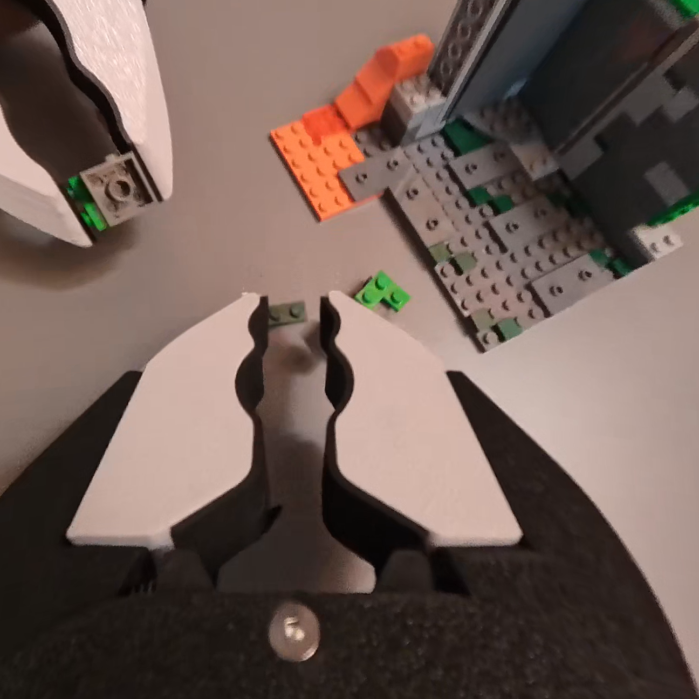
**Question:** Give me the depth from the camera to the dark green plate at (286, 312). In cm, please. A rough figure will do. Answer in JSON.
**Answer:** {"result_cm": 17}

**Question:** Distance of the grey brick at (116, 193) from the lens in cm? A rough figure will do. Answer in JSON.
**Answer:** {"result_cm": 12}

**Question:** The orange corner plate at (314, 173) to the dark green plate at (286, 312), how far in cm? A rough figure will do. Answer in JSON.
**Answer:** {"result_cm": 7}

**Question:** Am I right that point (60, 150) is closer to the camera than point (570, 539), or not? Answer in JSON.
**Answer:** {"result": false}

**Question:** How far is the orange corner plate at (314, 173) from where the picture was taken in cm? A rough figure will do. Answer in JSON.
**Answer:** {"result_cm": 18}

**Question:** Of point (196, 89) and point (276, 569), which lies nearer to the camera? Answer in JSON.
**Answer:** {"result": "point (276, 569)"}

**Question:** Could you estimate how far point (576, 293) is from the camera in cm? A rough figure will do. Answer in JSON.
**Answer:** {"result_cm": 19}

